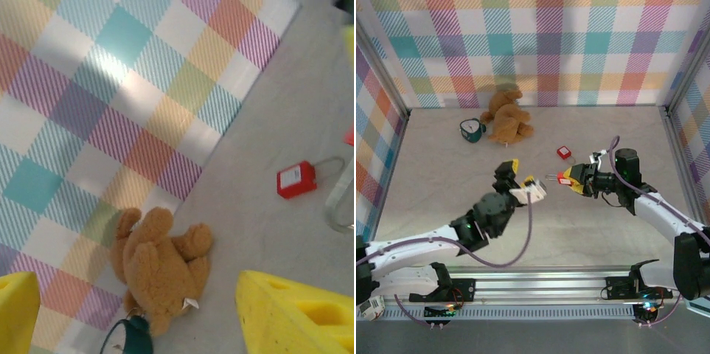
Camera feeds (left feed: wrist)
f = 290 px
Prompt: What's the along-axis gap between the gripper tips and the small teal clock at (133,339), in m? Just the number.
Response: 0.240

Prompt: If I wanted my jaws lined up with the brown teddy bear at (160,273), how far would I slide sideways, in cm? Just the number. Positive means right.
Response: +3.9

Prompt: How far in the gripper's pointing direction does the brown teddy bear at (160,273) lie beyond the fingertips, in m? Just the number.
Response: 0.256

